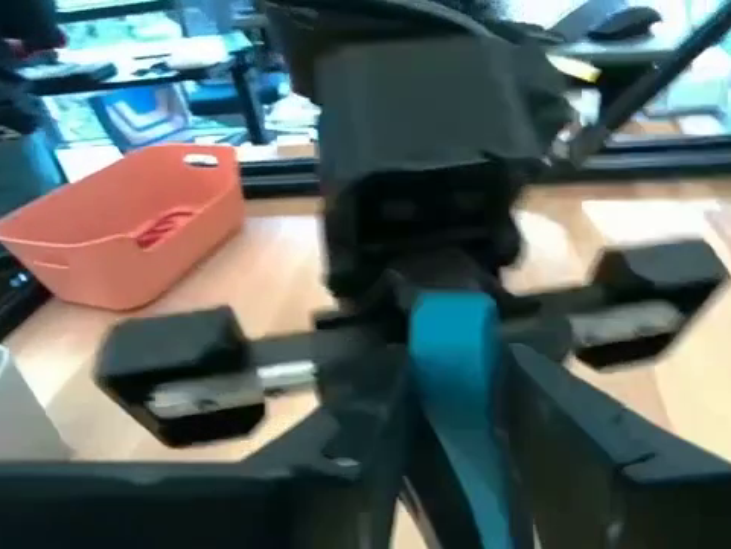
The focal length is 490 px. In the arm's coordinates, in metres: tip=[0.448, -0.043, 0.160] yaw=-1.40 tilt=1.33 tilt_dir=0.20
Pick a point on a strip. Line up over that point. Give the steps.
Strip: at (457, 382)
Spot straight below the gripper: below the picture
Offset right in the picture ≈ -0.002 m
Offset up in the picture ≈ -0.009 m (measured in the arm's xy plane; from this camera angle, the point appears above the landing spot)
Picture right, in the arm's axes = (cos(yaw), sin(yaw)) = (cos(-1.40), sin(-1.40)) = (0.170, -0.985)
Picture up, in the arm's axes = (-sin(yaw), cos(yaw)) = (0.985, 0.170)
Move = offset right · picture right + offset up · picture up = -0.002 · (0.170, -0.985) + (-0.009) · (0.985, 0.170) = (-0.009, 0.000) m
Target = tip + move = (0.448, -0.043) + (-0.009, 0.000) = (0.439, -0.043) m
Distance to move = √((-0.009)² + 0.000²) = 0.009 m
Lined up before moving (within 0.02 m)? 0.009 < 0.02, so yes
